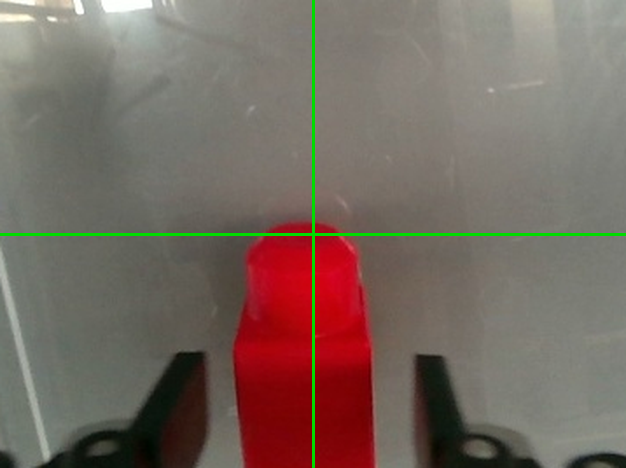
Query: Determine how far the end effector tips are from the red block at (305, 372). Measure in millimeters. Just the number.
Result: 21
